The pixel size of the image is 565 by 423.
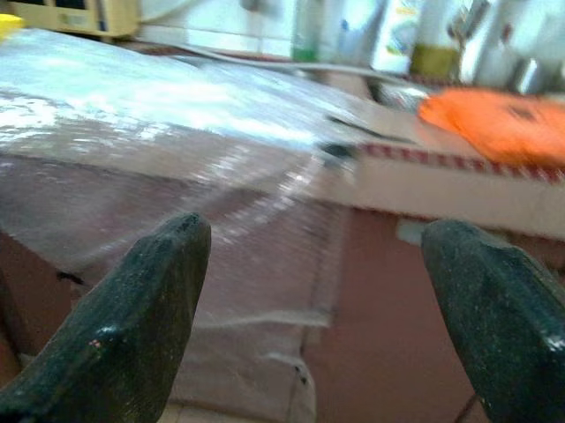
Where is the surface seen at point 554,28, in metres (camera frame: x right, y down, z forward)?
(0.565, -0.370, 0.719)

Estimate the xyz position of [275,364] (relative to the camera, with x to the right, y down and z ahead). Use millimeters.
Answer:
(-8, 304, 684)

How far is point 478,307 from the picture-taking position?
73 mm

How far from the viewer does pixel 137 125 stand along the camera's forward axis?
0.403 meters

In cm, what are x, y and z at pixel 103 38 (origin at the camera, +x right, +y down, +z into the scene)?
(-39.7, -38.4, 79.1)

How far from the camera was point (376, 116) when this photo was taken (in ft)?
1.578

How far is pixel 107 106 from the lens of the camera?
0.406m

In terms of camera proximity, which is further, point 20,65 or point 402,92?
point 402,92

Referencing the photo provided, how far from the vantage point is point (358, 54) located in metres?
0.808

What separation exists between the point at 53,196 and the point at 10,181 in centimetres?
5.8

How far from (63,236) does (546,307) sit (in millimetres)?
596

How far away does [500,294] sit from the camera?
0.219ft

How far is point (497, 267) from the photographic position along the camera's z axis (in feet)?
0.228

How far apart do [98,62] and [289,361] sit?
1.937ft

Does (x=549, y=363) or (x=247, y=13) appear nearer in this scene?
(x=549, y=363)

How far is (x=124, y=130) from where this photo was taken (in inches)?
16.11

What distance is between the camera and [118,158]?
0.428 meters

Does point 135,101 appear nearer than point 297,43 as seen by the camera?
Yes

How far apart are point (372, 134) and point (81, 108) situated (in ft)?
1.117

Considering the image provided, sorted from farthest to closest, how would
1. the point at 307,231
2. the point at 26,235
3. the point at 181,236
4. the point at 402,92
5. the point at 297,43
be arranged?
the point at 297,43 > the point at 402,92 > the point at 26,235 > the point at 307,231 > the point at 181,236

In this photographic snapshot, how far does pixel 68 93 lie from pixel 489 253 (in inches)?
18.80

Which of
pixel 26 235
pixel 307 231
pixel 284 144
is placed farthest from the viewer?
pixel 26 235

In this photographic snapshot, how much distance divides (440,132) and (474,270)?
0.428 metres
